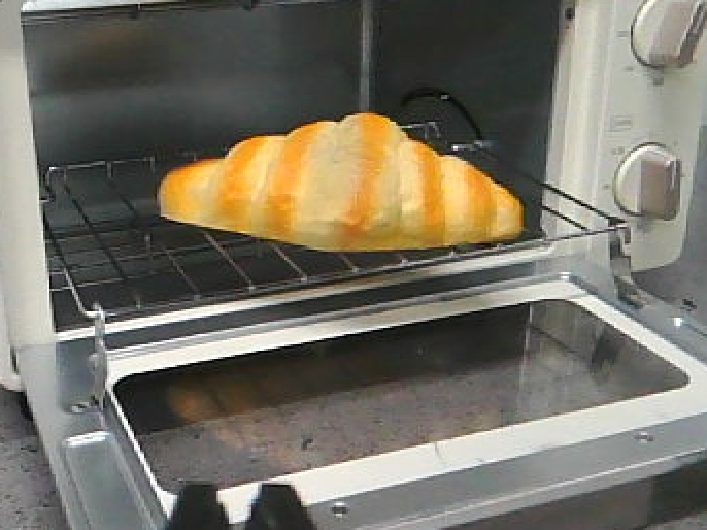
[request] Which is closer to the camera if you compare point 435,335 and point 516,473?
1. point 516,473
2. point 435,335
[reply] 1
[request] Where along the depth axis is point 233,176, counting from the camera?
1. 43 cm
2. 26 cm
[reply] 1
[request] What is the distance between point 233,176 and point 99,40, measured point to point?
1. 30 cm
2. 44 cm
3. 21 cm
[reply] 3
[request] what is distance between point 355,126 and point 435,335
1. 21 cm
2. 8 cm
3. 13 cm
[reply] 3
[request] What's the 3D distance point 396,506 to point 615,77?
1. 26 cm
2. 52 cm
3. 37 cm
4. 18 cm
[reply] 1
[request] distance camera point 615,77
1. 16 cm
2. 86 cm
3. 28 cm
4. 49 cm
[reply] 4
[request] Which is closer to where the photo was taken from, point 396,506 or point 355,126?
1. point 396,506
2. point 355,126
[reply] 1
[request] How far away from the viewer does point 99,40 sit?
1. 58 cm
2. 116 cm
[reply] 1
